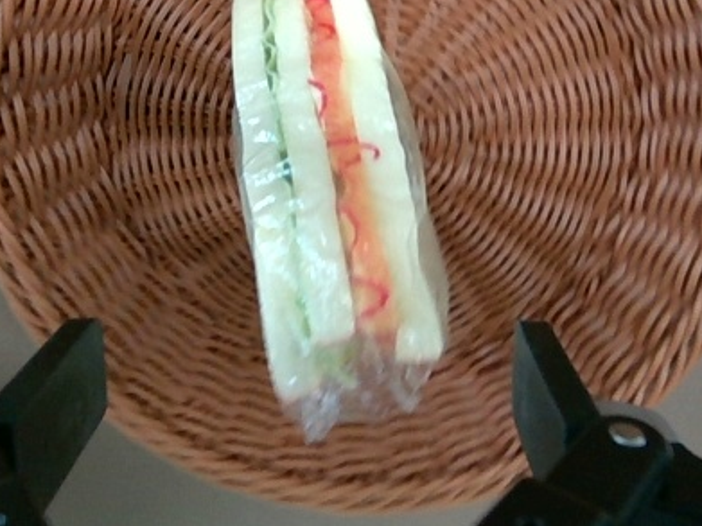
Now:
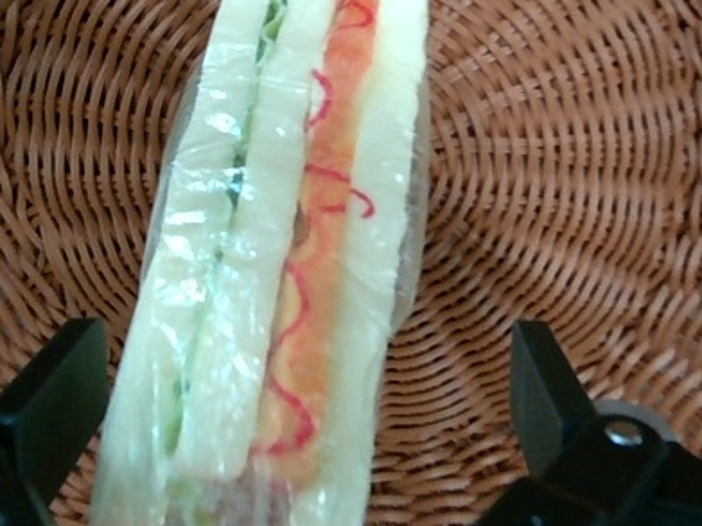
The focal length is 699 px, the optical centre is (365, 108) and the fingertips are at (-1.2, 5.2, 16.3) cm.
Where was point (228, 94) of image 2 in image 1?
[260, 117]
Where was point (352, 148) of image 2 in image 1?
[352, 118]
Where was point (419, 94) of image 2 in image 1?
[384, 68]
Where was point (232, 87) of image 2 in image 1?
[261, 112]
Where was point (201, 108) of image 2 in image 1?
[247, 134]
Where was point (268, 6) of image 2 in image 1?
[264, 51]
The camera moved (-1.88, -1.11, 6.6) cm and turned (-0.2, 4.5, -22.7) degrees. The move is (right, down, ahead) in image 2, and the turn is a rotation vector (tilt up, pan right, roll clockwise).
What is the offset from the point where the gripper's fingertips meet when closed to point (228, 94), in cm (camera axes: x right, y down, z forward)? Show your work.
Match in image 1: (260, 117)
Lens distortion: small
With the camera's turn undone = (260, 117) rotated by (0.2, -4.5, 22.7) degrees = (210, 62)
Shift in y = 62 - 94 = -32 px
Pixels from centre = 62 - 108 = -46 px
Depth = (focal length × move down - pixels from centre × move ahead) / shift = (699 × (-1.11) - (-46) × 6.6) / (-32) = (-775.89 - (-303.6)) / (-32) = -472.29 / (-32) = 14.8 cm
Right of the camera = (x - centre x) × depth / focal length = (228 - 365) × 14.8 / 699 = -2.9 cm
Down from the camera = (y - centre y) × depth / focal length = (94 - 108) × 14.8 / 699 = -0.3 cm
From the fingertips = (right, down, depth) - fingertips = (-2.9, -0.3, 14.8) - (-1.2, 5.2, 16.3) = (-1.7, -5.5, -1.5) cm
Is that point where the fingertips would close? no
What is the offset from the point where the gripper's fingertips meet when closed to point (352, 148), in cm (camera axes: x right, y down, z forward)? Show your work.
Match in image 1: (352, 118)
Lens distortion: small
With the camera's turn undone = (352, 118) rotated by (0.2, -4.5, 22.7) degrees = (296, 99)
Shift in x = 296 - 352 = -56 px
Pixels from centre = 296 - 365 = -69 px
Depth = (focal length × move right - pixels from centre × move ahead) / shift = (699 × (-1.88) - (-69) × 6.6) / (-56) = (-1314.12 - (-455.4)) / (-56) = -858.72 / (-56) = 15.3 cm
Right of the camera = (x - centre x) × depth / focal length = (352 - 365) × 15.3 / 699 = -0.3 cm
Down from the camera = (y - centre y) × depth / focal length = (148 - 108) × 15.3 / 699 = 0.9 cm
From the fingertips = (right, down, depth) - fingertips = (-0.3, 0.9, 15.3) - (-1.2, 5.2, 16.3) = (0.9, -4.3, -1.0) cm
Is that point where the fingertips would close? no
